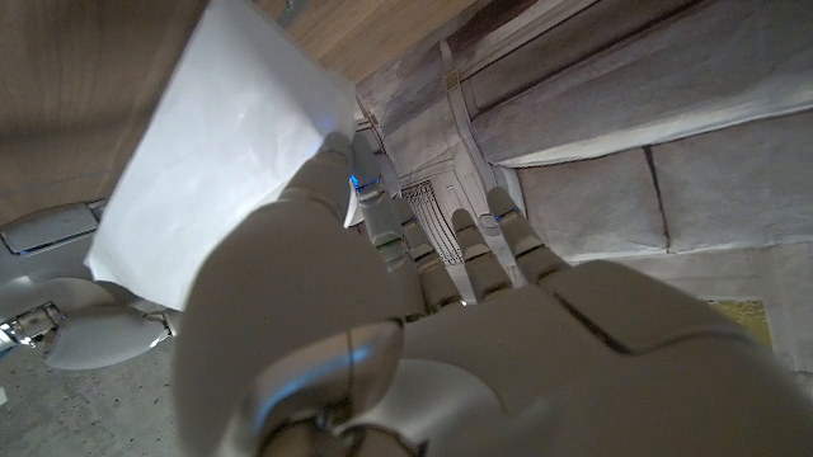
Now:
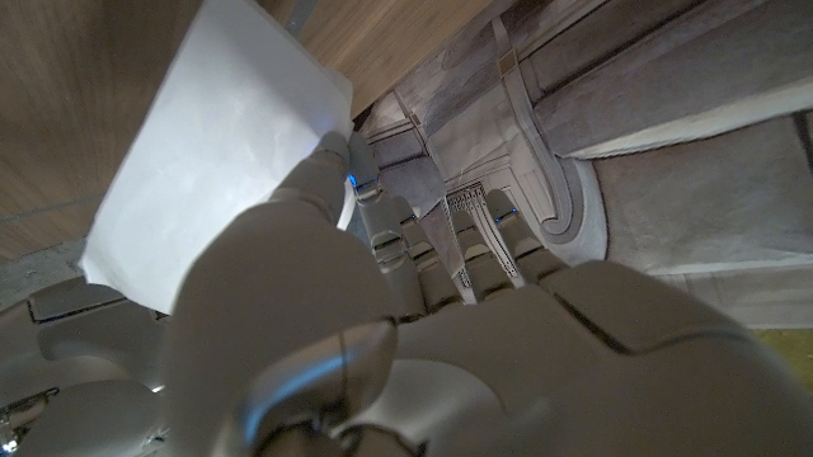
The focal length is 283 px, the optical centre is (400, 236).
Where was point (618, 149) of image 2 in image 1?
[534, 161]
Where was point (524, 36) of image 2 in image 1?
[464, 60]
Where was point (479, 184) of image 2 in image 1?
[429, 182]
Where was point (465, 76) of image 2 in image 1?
[417, 86]
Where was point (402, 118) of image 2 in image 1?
[361, 117]
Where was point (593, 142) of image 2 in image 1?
[516, 154]
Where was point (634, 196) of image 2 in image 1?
[546, 199]
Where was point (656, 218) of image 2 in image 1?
[560, 218]
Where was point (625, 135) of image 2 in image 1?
[538, 151]
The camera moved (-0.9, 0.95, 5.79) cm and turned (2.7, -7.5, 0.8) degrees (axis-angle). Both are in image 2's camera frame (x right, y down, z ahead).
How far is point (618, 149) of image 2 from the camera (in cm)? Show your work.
In image 1: (534, 161)
Lens distortion: small
Corrected for the turn = (534, 161) rotated by (-2.7, 7.5, -0.8) degrees = (580, 168)
Parallax in x = 580 − 618 = -38 px
Pixels from centre = 580 − 400 = 180 px
Depth = (focal length × move right − pixels from centre × move ahead) ÷ parallax = (283 × (-0.9) − 180 × 5.79) ÷ (-38) = (-254.7 − 1042.2) ÷ (-38) = -1296.9 ÷ (-38) = 34.1 cm
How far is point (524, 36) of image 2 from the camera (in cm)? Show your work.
In image 1: (464, 60)
Lens distortion: small, but non-square pixels can throw off triangulation
Depth by eye ≈ 35.8 cm
